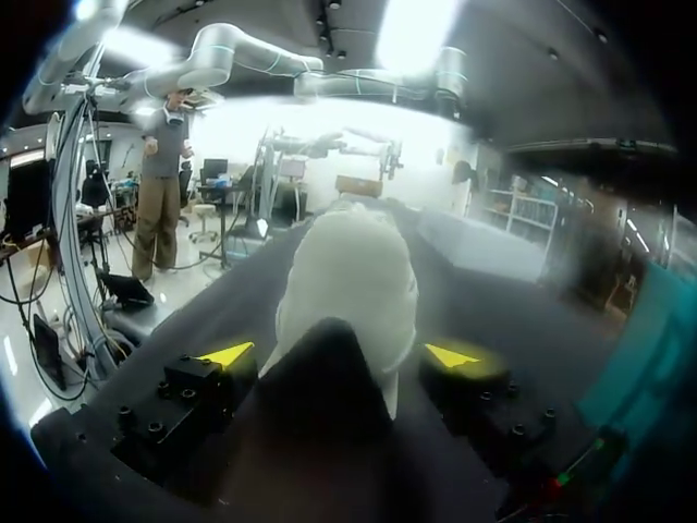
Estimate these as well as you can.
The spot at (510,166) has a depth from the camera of 3.861 metres.
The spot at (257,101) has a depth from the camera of 3.555 metres.
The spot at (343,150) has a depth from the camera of 2.393 metres.
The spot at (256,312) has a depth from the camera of 0.216 metres.
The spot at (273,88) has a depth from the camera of 3.441 metres.
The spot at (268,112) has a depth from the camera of 3.651 metres.
